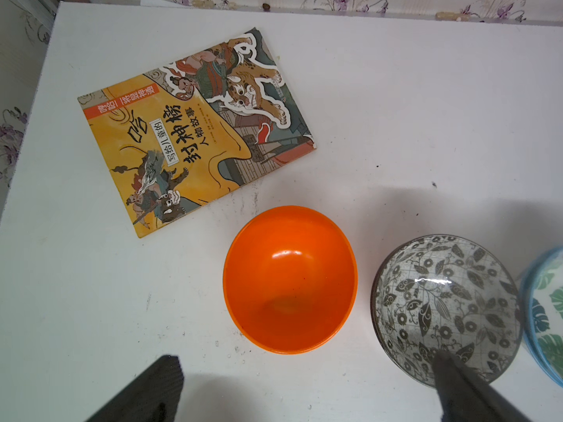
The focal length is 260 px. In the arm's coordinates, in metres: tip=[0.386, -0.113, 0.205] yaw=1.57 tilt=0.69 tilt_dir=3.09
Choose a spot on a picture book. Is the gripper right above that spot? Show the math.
Picture book: pixel (196, 131)
Where the gripper would land: (301, 311)
Gap right in the image ≈ -0.127 m
Gap up in the image ≈ 0.191 m
Image right, in the arm's axes = (cos(yaw), sin(yaw)) = (cos(1.57), sin(1.57)) = (0.001, 1.000)
Image up, in the arm's axes = (-sin(yaw), cos(yaw)) = (-1.000, 0.001)
Move = gap right * image right + gap up * image up = -0.127 * (0.001, 1.000) + 0.191 * (-1.000, 0.001) = (-0.191, -0.127) m
New position = tip + move = (0.386, -0.113) + (-0.191, -0.127) = (0.195, -0.240) m
Length of the move = sqrt((-0.191)^2 + (-0.127)^2) = 0.229 m
Lined up (within 0.02 m)? 0.229 >= 0.02, so no
